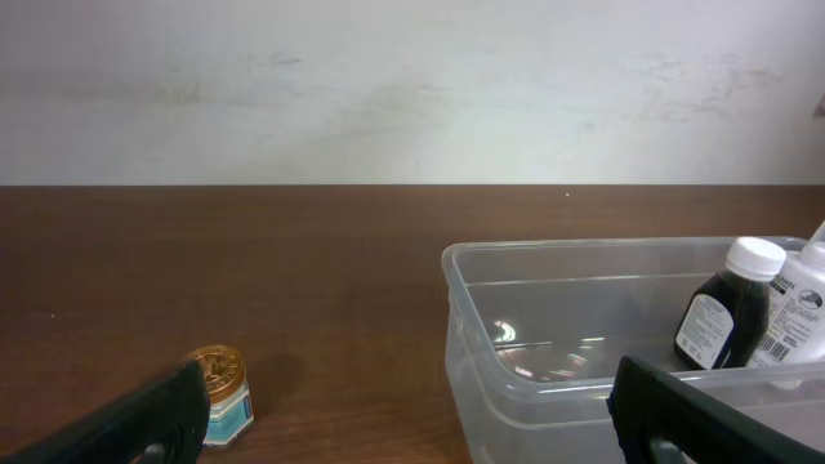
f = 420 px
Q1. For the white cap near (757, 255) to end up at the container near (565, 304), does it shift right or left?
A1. left

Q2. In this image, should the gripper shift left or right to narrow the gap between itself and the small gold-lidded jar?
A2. left

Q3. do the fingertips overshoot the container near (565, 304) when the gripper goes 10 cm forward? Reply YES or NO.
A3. NO

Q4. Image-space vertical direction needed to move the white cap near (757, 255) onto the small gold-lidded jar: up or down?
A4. down

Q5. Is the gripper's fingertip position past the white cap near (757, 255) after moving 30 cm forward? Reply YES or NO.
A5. YES

